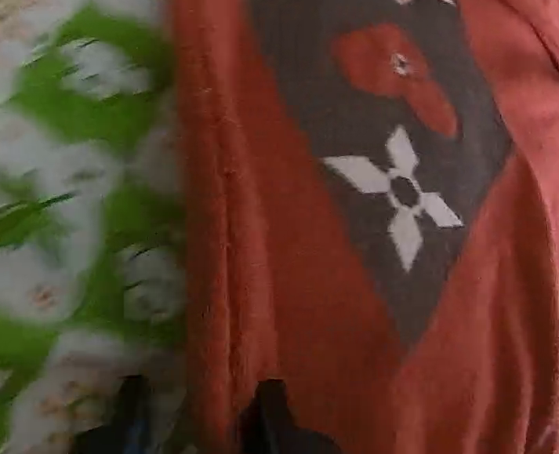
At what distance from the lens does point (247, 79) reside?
0.515ft

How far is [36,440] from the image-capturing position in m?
0.10

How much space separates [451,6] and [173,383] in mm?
254

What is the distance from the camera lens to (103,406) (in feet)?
0.38

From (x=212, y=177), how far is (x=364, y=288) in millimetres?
66

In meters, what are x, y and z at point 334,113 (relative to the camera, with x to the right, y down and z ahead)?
(0.021, -0.042, 0.175)

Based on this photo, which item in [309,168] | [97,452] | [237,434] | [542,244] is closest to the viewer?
[97,452]

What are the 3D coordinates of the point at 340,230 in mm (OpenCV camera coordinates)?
(20, 1, 160)

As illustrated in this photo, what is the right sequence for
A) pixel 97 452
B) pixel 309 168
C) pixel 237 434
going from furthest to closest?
pixel 309 168
pixel 237 434
pixel 97 452

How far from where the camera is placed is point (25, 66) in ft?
0.37

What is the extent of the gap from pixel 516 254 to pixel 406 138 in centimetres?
9.7

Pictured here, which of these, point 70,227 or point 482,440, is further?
point 482,440

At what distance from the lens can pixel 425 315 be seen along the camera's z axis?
0.18 m

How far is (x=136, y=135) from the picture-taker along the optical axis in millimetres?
131

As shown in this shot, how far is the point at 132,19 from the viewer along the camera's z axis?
0.447 ft

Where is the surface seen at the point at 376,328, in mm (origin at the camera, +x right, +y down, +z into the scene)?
(33, 33, 158)

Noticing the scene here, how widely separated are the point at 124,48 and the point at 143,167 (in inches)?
1.50

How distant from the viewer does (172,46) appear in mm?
139

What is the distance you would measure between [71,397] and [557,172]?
316mm

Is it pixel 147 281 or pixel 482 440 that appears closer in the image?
pixel 147 281

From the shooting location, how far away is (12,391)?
10.3 cm

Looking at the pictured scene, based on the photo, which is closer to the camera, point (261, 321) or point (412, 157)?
point (261, 321)

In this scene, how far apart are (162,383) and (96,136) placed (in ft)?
0.23
